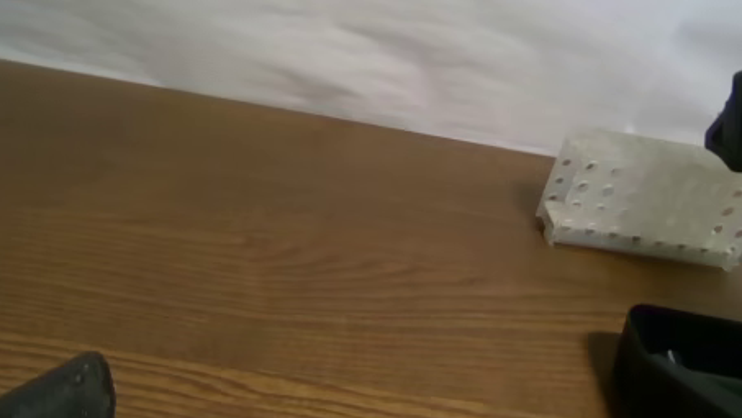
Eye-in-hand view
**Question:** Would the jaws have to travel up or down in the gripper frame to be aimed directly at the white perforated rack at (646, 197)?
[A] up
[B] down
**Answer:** [B] down

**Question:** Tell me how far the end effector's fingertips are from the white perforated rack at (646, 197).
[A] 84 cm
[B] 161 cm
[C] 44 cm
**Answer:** [C] 44 cm

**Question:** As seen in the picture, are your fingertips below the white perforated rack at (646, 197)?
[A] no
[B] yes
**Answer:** [B] yes

